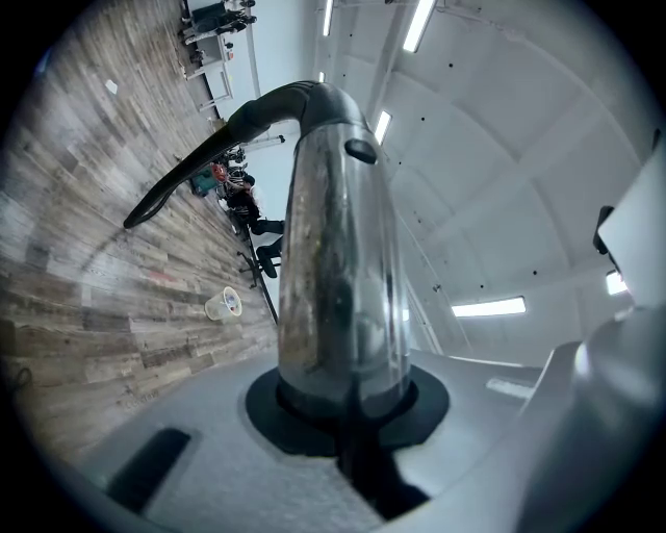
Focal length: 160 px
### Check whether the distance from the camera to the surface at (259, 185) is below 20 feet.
Yes

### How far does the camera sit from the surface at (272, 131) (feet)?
~13.9 feet

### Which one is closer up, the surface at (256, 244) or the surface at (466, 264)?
The surface at (466, 264)

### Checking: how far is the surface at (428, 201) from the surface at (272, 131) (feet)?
~17.9 feet

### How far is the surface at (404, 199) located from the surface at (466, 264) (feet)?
~6.7 feet

